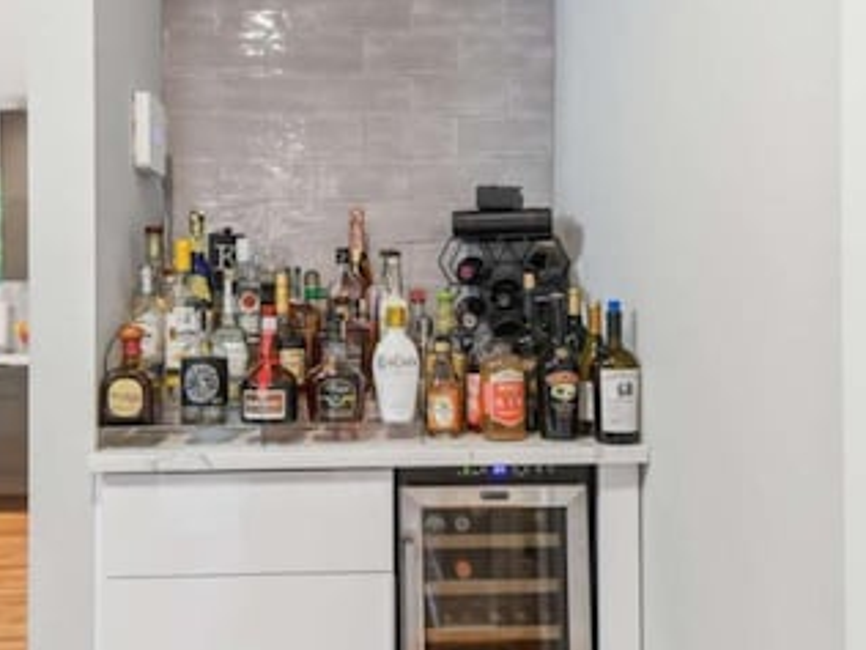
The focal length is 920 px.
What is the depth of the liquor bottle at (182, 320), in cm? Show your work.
Edges: (183, 236), (175, 404)
Actual size ≈ 37.1 cm
Apparent size = √((183 − 175)² + (404 − 236)²) = 168 px
Depth = focal length × actual size / apparent size = 920 × 37.1 / 168 = 203.2 cm
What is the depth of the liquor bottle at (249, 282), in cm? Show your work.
Edges: (248, 236), (248, 343)
Actual size ≈ 25.1 cm
Apparent size = 343 − 236 = 107 px
Depth = focal length × actual size / apparent size = 920 × 25.1 / 107 = 215.8 cm
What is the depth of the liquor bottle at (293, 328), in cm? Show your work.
Edges: (287, 270), (295, 380)
Actual size ≈ 24.9 cm
Apparent size = √((295 − 287)² + (380 − 270)²) = 110 px
Depth = focal length × actual size / apparent size = 920 × 24.9 / 110 = 208.3 cm
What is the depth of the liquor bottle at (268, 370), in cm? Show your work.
Edges: (268, 308), (267, 425)
Actual size ≈ 25.0 cm
Apparent size = √((268 − 267)² + (425 − 308)²) = 117 px
Depth = focal length × actual size / apparent size = 920 × 25.0 / 117 = 196.6 cm
